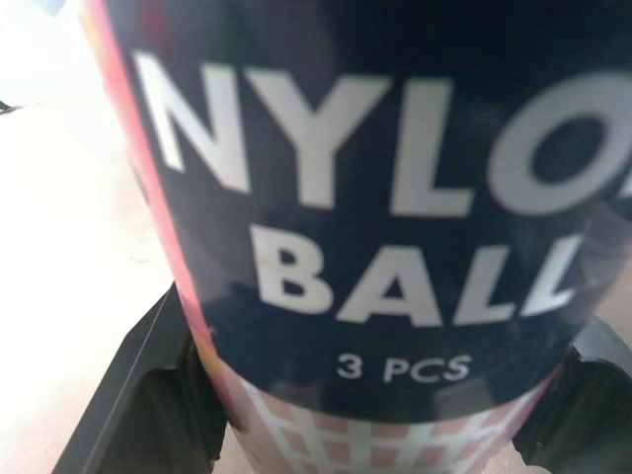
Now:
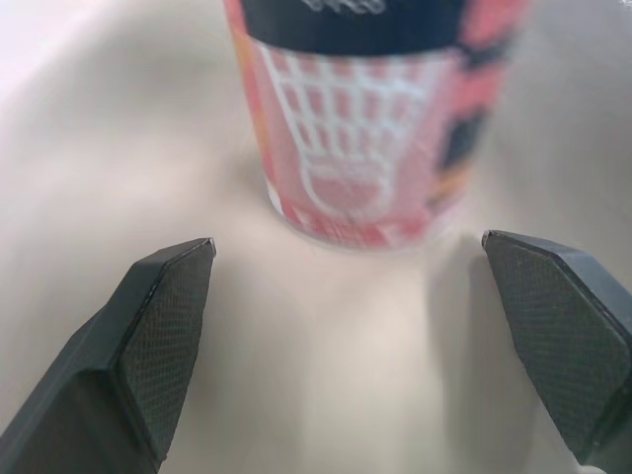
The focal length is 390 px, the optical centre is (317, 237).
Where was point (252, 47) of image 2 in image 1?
moved
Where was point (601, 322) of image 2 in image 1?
on the gripper
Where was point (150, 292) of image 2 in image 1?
on the gripper
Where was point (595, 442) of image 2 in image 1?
on the gripper
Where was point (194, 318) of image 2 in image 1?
on the gripper
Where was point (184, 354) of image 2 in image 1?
on the gripper
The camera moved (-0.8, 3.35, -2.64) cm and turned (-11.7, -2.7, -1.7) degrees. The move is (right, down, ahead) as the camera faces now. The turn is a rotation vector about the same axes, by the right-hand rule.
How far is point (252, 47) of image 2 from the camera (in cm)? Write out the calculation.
Match in image 1: it moved, so can't triangulate
Estimated depth ≈ 7.0 cm
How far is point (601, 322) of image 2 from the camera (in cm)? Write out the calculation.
Match in image 1: it moves with the camera, so can't triangulate
Estimated depth ≈ 5.9 cm
